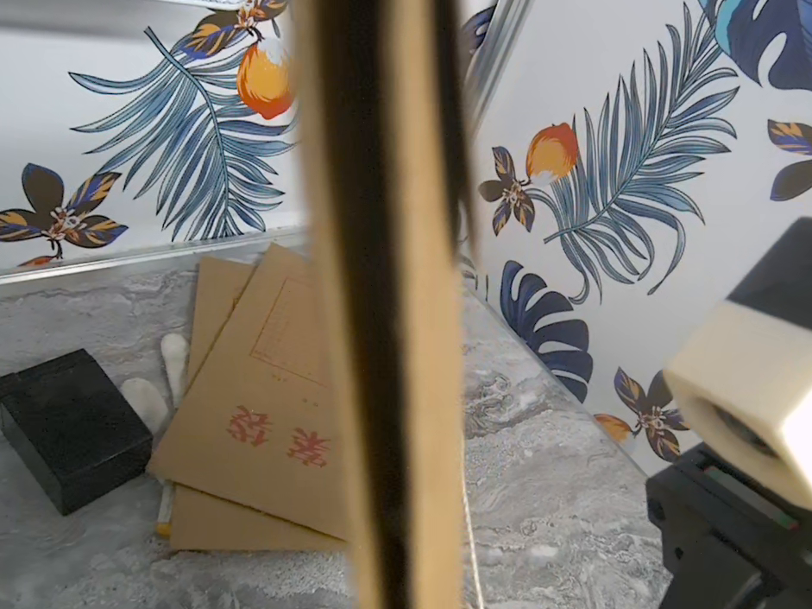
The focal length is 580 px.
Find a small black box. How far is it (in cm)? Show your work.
Position in the image: (72, 430)
Opposite edges: (30, 367), (115, 488)
Span in the image = √((115 - 30)² + (488 - 367)²) = 148 px
Physical span ≈ 10.8 cm
Depth = focal length · physical span / span in the image = 580 · 10.8 / 148 = 42.3 cm
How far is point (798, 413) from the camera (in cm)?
9.7
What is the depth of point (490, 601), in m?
0.519
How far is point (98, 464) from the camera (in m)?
0.421
